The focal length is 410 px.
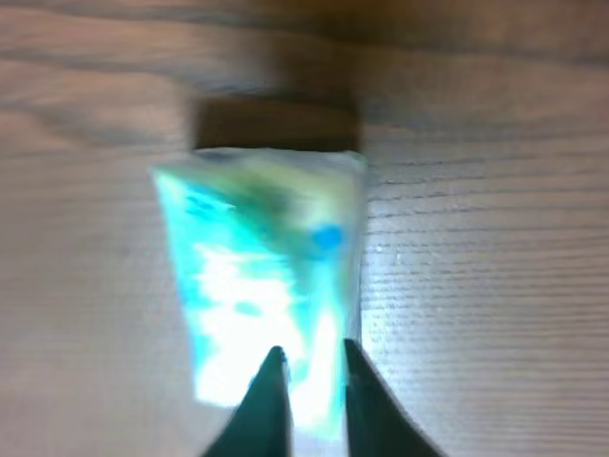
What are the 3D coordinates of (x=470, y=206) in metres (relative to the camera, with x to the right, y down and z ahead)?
(0.050, -0.007, 0.124)

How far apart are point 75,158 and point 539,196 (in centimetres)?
14.1

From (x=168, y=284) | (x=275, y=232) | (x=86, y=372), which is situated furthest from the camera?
(x=86, y=372)

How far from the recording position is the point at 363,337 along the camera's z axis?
0.497ft

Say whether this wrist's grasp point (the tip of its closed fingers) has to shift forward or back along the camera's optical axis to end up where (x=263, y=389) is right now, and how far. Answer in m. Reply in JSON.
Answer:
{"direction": "back", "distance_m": 0.025}

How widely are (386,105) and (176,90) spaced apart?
0.058 meters

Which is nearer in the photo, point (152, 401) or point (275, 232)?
point (275, 232)

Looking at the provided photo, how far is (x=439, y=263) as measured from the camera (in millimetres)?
135

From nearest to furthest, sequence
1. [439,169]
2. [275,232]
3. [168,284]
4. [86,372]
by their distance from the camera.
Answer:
[275,232], [439,169], [168,284], [86,372]

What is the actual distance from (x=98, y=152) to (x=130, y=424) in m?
0.127

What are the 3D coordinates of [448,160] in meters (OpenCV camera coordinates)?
(0.041, -0.020, 0.118)

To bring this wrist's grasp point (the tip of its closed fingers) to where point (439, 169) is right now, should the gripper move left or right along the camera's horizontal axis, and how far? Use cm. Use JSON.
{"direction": "right", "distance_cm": 4.0}

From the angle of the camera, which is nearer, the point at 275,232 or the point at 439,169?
the point at 275,232

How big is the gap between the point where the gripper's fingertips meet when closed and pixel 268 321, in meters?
0.018

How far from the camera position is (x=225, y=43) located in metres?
0.108

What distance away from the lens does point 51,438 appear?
19.3 cm

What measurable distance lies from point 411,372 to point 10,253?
0.501 ft

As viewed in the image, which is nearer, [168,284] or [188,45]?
[188,45]

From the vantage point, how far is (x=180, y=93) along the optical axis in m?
0.114

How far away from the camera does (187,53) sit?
0.359ft

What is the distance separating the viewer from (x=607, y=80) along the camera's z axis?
0.106 meters

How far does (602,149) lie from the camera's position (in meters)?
0.114

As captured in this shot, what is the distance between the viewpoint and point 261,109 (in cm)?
11.5

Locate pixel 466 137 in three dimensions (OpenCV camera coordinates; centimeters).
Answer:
(4.5, -2.5, 11.5)

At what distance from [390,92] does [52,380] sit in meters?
0.177

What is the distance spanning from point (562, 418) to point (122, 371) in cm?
17.9

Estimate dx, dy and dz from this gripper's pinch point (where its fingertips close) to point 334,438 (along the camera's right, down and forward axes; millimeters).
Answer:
(13, 57, 84)
